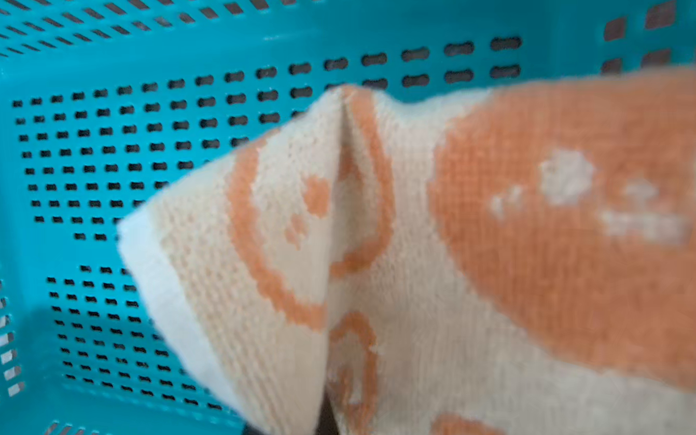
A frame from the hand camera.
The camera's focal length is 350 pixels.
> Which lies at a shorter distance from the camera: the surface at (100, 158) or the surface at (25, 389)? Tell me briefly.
Closer: the surface at (100, 158)
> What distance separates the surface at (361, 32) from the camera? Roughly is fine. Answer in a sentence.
It's roughly 0.14 m from the lens.
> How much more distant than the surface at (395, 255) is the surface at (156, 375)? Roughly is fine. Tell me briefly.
About 0.13 m further away.
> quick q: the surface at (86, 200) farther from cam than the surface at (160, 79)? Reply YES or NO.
YES
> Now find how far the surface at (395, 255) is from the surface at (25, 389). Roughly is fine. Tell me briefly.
approx 0.29 m
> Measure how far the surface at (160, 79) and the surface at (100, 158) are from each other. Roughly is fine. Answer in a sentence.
They're about 0.06 m apart.
